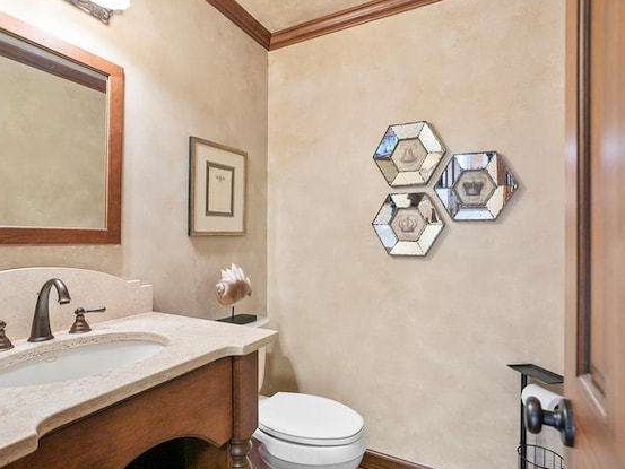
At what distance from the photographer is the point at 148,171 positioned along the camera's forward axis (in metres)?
1.44

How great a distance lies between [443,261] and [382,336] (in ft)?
1.60

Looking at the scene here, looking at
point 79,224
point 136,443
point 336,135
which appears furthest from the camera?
point 336,135

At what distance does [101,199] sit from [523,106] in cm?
175

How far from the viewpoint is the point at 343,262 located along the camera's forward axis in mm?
1978

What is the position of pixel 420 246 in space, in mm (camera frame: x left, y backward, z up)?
(-521, -1787, -60)

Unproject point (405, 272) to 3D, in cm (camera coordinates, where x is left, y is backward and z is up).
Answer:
(-46, -183, -19)

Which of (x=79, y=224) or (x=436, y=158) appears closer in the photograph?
(x=79, y=224)

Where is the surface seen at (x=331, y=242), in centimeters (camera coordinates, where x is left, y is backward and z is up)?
(-10, -200, -4)

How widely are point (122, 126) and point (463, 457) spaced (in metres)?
2.03

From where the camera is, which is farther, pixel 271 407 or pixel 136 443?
pixel 271 407

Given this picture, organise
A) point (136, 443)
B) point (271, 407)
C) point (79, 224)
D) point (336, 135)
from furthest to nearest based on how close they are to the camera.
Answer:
point (336, 135)
point (271, 407)
point (79, 224)
point (136, 443)

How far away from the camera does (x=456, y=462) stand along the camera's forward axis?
5.65ft

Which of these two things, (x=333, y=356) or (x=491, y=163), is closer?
(x=491, y=163)

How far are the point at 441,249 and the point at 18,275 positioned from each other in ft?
5.36

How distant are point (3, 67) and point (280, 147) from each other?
1335 millimetres

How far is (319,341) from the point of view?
204cm

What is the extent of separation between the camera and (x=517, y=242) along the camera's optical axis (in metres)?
1.63

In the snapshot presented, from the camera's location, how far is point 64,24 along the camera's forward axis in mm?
1153

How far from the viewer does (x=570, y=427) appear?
22.9 inches

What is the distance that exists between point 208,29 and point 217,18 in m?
0.10

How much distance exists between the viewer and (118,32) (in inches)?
52.1

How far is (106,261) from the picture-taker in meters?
1.27
